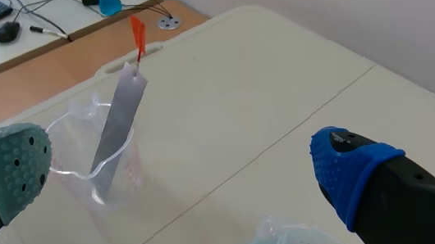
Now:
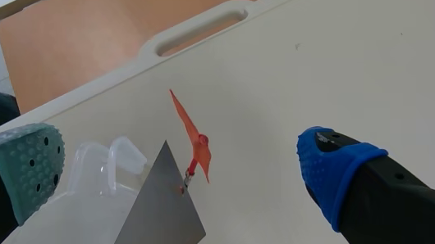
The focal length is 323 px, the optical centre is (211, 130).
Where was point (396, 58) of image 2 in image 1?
[249, 59]
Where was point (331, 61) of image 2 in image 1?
[214, 64]
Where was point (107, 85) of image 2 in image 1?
[75, 92]
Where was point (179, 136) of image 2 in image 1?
hidden
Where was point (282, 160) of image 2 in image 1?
[192, 114]
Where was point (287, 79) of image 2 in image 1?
[190, 75]
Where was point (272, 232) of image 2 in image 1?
[190, 148]
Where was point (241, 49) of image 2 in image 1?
[161, 65]
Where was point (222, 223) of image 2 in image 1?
[160, 149]
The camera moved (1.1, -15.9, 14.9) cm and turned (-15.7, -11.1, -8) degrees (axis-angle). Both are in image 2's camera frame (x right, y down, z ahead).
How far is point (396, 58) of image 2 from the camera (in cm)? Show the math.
Match in image 1: (249, 59)
Lens distortion: small
With the camera's turn undone = (249, 59) rotated by (15.7, 11.1, 8) degrees = (341, -37)
Disparity in y = -37 - 58 = -95 px
Pixels from centre = -37 - 130 = -167 px
Depth = (focal length · move down - pixels from centre · move ahead) / disparity = (323 · (-15.9) - (-167) · 14.9) / (-95) = (-5135.7 - (-2488.3)) / (-95) = -2647.4 / (-95) = 27.9 cm
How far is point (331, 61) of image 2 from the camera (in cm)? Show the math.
Match in image 1: (214, 64)
Lens distortion: small
With the camera's turn undone = (214, 64) rotated by (15.7, 11.1, 8) degrees = (299, -33)
Disparity in y = -33 - 61 = -94 px
Pixels from centre = -33 - 130 = -163 px
Depth = (focal length · move down - pixels from centre · move ahead) / disparity = (323 · (-15.9) - (-163) · 14.9) / (-94) = (-5135.7 - (-2428.7)) / (-94) = -2707 / (-94) = 28.8 cm
